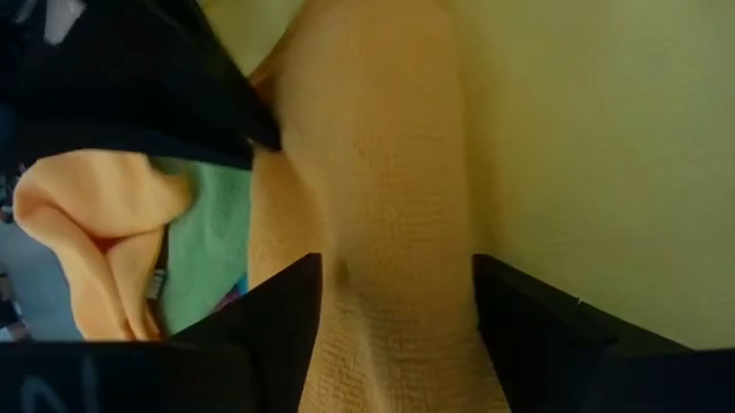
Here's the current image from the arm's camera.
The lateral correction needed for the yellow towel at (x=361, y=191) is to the left.
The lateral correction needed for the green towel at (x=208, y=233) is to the left.
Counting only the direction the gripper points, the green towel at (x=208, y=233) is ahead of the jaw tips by 9.4cm.
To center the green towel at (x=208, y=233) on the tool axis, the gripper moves 10.1cm left and 2.8cm down.
